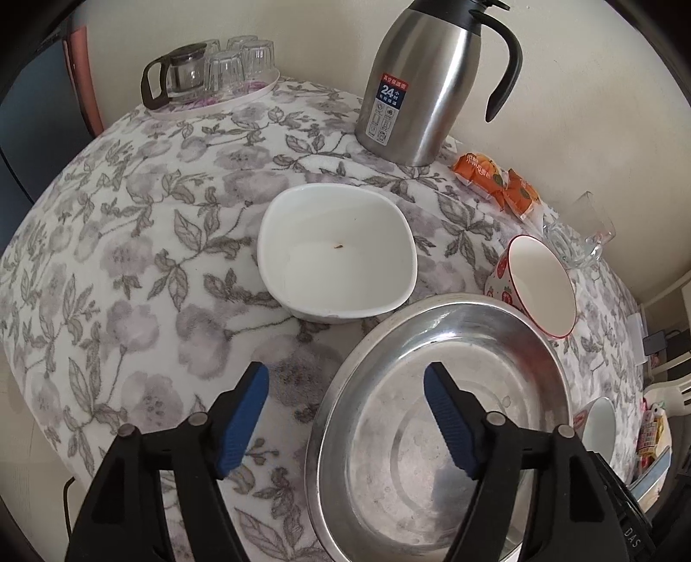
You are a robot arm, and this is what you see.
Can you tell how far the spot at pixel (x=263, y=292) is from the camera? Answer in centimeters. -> around 22.1 centimeters
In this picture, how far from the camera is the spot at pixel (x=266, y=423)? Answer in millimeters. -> around 179 millimeters
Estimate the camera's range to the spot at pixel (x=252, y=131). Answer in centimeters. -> around 30.7 centimeters
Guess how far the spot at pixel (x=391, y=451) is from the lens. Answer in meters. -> around 0.165 meters
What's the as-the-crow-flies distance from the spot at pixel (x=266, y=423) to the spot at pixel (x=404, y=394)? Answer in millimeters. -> around 106 millimeters
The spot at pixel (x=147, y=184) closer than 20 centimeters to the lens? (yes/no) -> no
